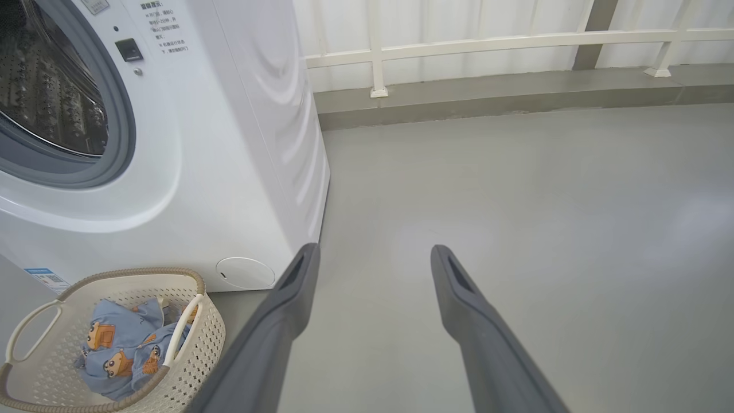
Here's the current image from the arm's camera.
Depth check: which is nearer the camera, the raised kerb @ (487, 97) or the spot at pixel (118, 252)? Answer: the spot at pixel (118, 252)
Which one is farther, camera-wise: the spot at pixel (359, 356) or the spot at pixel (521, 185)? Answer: the spot at pixel (521, 185)
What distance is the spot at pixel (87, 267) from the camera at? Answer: 20.2 inches
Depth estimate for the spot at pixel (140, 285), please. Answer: 19.6 inches
